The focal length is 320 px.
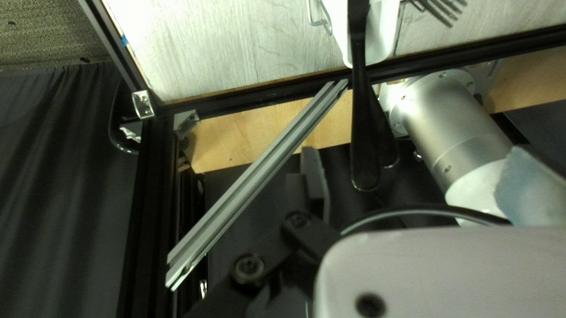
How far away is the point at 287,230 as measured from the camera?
0.346 ft

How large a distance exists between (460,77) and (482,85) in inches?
2.85

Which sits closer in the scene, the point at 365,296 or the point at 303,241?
the point at 365,296

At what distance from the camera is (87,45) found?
1.225 metres

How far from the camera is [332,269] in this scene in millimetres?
77

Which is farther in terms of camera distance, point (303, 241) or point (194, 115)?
point (194, 115)

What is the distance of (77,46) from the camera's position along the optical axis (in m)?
1.224

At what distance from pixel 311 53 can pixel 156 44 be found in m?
0.179

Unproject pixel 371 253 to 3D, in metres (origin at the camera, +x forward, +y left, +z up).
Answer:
(0.078, -0.023, -0.024)

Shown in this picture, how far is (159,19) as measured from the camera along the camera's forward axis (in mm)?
327

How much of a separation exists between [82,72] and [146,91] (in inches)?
39.40

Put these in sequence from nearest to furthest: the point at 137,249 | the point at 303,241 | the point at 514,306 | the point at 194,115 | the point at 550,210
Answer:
the point at 514,306 < the point at 303,241 < the point at 550,210 < the point at 137,249 < the point at 194,115

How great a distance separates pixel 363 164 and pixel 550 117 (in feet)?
2.569

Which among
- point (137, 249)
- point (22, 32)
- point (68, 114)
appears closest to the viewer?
point (137, 249)

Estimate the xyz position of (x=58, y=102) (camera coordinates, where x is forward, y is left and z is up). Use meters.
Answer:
(1.075, 0.747, 0.186)

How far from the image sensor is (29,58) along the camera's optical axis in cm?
123.9

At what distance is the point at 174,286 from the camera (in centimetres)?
28.2

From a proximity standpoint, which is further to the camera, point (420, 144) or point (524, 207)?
point (420, 144)

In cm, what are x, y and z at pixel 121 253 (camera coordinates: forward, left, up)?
(74.8, 37.2, -22.8)

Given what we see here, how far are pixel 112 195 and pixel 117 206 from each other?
40 millimetres

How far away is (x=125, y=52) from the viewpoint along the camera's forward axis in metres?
0.350

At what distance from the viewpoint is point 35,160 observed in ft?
3.019

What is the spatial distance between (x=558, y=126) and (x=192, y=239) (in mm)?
859
